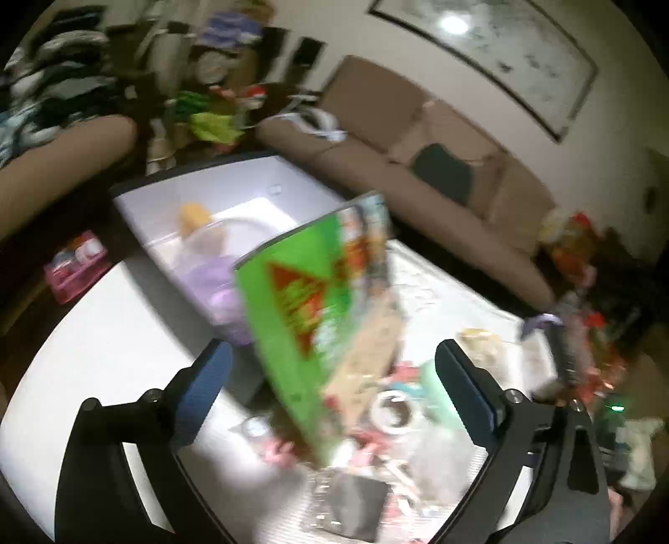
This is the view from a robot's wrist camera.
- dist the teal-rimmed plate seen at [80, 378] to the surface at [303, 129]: not in view
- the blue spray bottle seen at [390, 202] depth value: no blue spray bottle in view
